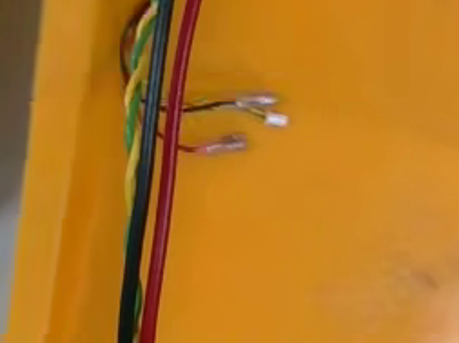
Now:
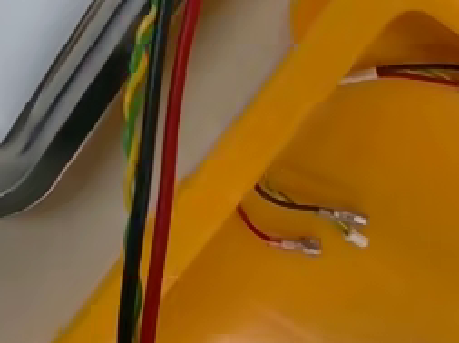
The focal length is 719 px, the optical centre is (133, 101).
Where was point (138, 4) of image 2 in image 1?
out of view
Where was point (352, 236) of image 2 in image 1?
[270, 119]
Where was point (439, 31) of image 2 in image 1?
out of view
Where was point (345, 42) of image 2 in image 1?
out of view
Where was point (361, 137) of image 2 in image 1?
[231, 21]
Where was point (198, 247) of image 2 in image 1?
[67, 165]
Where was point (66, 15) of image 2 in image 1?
out of view
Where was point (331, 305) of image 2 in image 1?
[288, 193]
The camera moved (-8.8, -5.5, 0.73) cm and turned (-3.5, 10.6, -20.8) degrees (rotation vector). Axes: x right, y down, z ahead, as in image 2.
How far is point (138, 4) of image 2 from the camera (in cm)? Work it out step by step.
In image 1: out of view, so can't triangulate
Depth ≈ 23.5 cm
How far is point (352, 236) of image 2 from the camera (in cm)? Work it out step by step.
In image 1: (270, 119)
Lens distortion: small
Corrected for the turn = (270, 119) rotated by (3.5, -10.6, 20.8) degrees = (131, 99)
Disparity in x = 131 - 352 = -221 px
Pixels from centre = 131 - 133 = -2 px
Depth = (focal length × move right - pixels from centre × move ahead) / disparity = (719 × (-8.8) - (-2) × 0.73) / (-221) = (-6327.2 - (-1.46)) / (-221) = -6325.74 / (-221) = 28.6 cm
